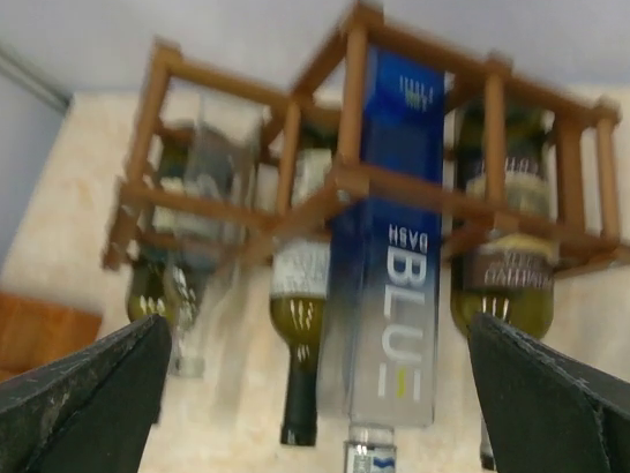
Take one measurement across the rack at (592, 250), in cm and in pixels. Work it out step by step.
Actual size ≈ 34.8 cm
Opposite edges: (135, 130), (613, 138)
Size in the image = √((613 - 135)² + (138 - 130)²) = 478 px
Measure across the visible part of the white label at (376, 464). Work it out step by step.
Actual size ≈ 2.9 cm
Opposite edges: (346, 462), (394, 466)
Size in the image = √((394 - 346)² + (466 - 462)²) = 48 px
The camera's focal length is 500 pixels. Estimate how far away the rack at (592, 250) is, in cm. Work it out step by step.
Depth = focal length × actual size / size in the image = 500 × 34.8 / 478 = 36.4 cm
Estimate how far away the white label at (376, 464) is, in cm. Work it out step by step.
Depth = focal length × actual size / size in the image = 500 × 2.9 / 48 = 30.2 cm
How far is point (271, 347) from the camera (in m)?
0.513
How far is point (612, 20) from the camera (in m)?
0.420
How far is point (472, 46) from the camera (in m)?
0.490
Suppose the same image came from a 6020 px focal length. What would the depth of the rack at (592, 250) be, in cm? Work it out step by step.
Depth = focal length × actual size / size in the image = 6020 × 34.8 / 478 = 438.3 cm
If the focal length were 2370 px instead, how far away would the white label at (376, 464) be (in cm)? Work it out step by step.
Depth = focal length × actual size / size in the image = 2370 × 2.9 / 48 = 143.2 cm
